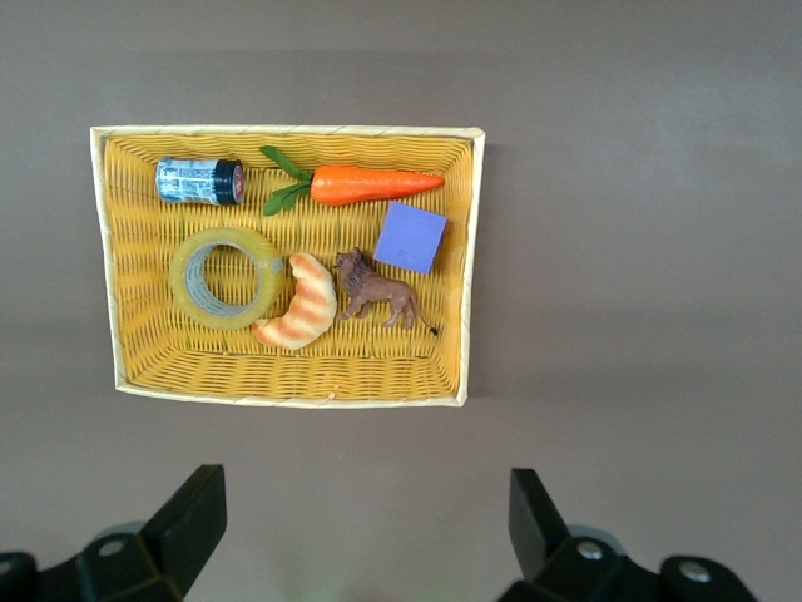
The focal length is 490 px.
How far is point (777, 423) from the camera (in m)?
0.607
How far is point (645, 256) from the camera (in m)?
0.566
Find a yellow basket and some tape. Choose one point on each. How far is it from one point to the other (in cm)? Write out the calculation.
Yellow basket: at (364, 364), depth ~ 57.5 cm
Tape: at (193, 295), depth ~ 52.5 cm
Difference across the image ~ 19.9 cm
Depth difference = 57.5 - 52.5 = 5.0 cm
Distance = sqrt(difference across the image**2 + depth difference**2) = sqrt(19.9**2 + 5.0**2) = 20.5 cm
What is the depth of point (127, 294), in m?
0.531
